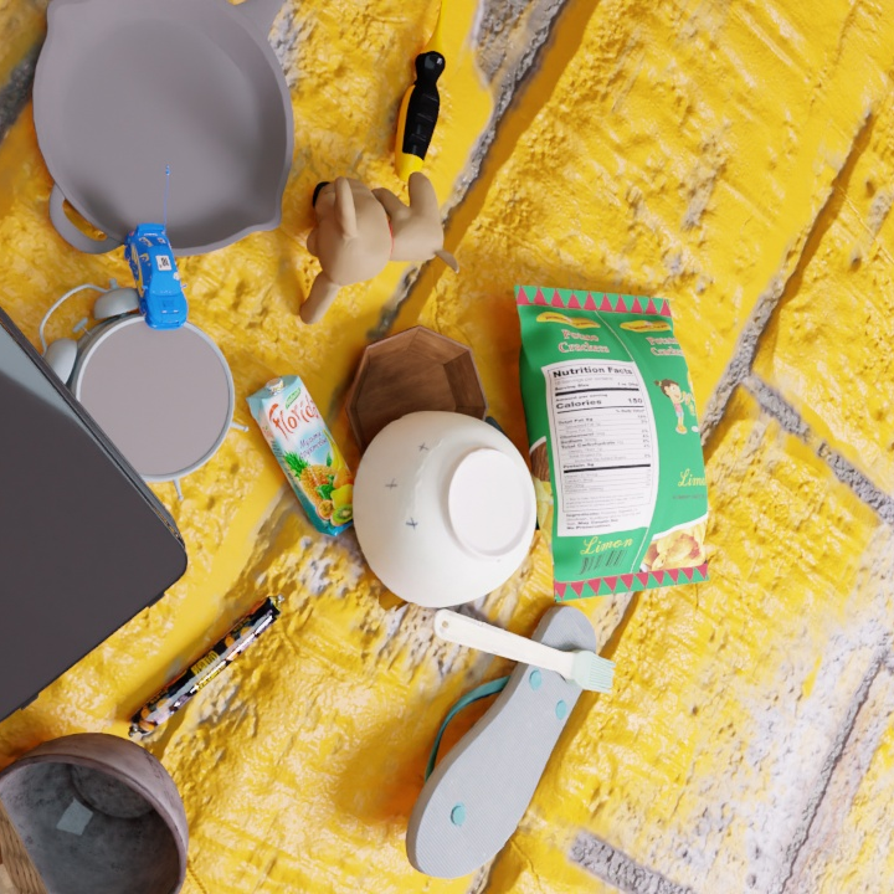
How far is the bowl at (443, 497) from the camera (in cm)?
86.4
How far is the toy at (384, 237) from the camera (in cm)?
85.7
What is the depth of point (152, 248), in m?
0.756
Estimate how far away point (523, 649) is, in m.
0.933
